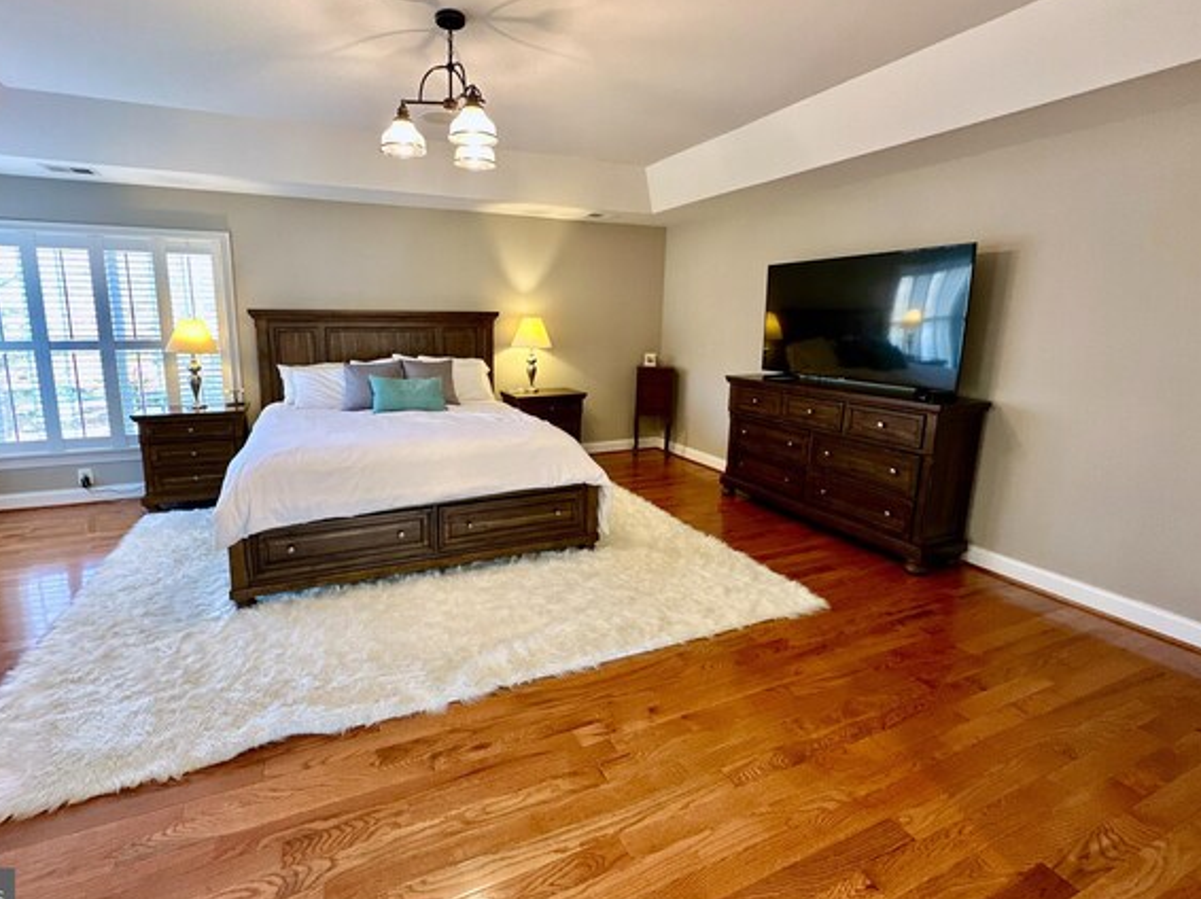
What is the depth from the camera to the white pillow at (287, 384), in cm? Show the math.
Edge pixels: (285, 364), (286, 404)
True span across the view ≈ 31.3 cm
Span in pixels = √((286 − 285)² + (404 − 364)²) = 40 px
Focal length ≈ 560 px
Distance = focal length × true span / span in pixels = 560 × 31.3 / 40 = 438.2 cm
